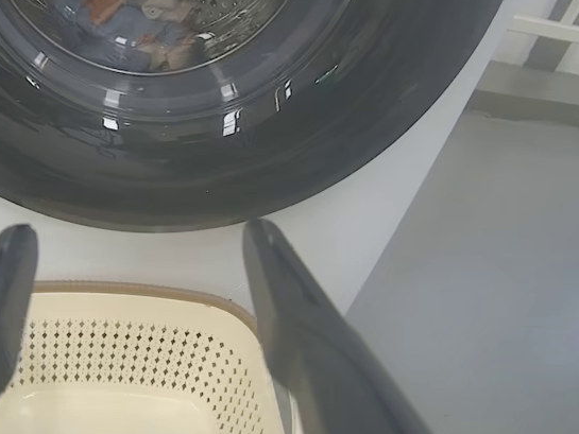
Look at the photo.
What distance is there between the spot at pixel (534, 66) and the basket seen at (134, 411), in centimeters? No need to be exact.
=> 145 cm
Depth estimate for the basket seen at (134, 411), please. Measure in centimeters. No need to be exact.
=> 56 cm
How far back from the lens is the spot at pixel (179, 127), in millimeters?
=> 411 mm
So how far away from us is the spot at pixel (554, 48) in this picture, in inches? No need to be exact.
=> 61 in
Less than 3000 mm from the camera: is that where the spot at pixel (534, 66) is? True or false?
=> true
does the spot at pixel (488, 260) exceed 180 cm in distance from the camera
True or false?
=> false
